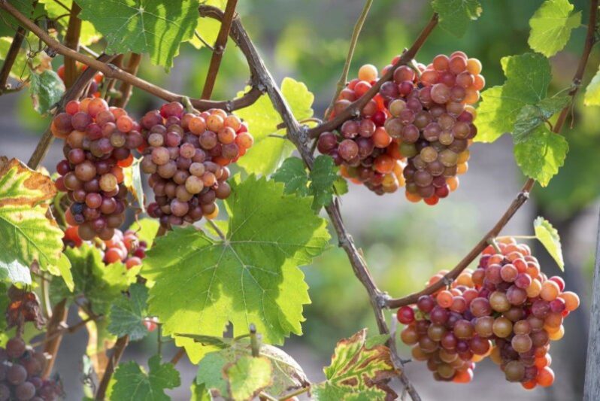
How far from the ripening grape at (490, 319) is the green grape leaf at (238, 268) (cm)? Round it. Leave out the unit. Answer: 18
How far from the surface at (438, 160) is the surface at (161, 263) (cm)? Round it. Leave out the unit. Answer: 21
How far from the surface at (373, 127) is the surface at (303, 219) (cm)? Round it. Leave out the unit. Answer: 8
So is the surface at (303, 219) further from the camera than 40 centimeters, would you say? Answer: Yes
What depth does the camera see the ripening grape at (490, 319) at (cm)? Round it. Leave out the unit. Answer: 87
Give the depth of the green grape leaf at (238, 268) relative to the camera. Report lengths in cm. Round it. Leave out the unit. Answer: 88
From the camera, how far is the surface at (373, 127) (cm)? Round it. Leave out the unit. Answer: 89
